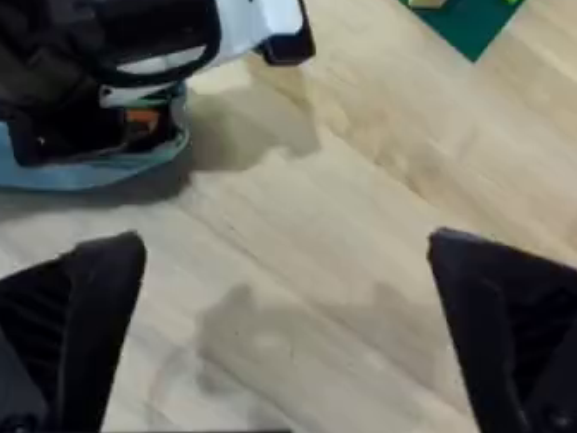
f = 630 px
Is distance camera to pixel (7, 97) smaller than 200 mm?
no
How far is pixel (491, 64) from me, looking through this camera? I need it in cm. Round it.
59 cm
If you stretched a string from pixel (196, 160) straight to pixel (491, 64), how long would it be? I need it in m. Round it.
0.29 m
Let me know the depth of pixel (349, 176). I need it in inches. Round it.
22 in
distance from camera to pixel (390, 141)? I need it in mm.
571 mm
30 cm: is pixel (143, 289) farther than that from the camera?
yes
